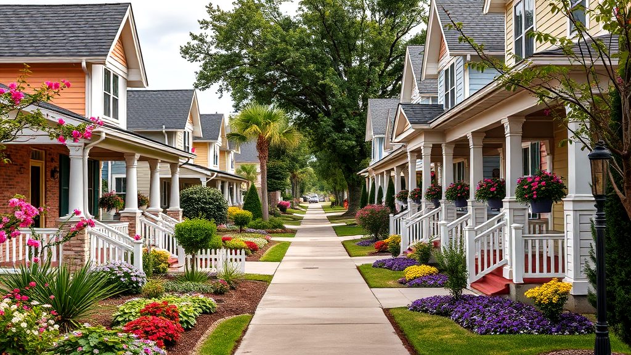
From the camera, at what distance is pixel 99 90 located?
18.0 metres

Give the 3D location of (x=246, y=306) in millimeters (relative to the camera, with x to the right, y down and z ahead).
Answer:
(-1369, 2549, 11891)

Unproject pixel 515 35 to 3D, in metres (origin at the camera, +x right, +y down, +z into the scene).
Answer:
(5.28, -3.75, 15.91)

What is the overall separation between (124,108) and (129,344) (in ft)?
50.6

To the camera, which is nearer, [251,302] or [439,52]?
[251,302]

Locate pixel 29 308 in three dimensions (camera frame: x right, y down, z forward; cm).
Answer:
(-359, 164, 756)

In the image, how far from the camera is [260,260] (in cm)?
2084

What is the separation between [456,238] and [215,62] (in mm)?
33363

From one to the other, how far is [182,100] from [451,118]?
24949 millimetres

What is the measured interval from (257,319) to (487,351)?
4.29m

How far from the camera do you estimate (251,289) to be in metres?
14.1

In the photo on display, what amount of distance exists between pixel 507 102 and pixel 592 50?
288cm

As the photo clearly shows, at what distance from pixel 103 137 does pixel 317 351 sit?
788 cm

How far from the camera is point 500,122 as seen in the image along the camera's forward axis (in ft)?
42.7

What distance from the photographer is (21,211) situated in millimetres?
7422

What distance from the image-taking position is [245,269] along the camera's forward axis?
18.1 metres

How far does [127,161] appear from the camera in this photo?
56.9 ft

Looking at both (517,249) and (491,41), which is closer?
(517,249)

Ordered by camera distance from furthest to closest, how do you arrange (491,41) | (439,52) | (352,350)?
(439,52)
(491,41)
(352,350)

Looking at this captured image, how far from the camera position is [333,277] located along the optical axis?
16.6 metres

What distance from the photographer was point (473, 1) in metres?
21.7

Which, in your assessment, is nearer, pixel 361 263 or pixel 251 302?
pixel 251 302

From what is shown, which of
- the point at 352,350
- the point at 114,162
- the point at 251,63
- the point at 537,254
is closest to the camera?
the point at 352,350
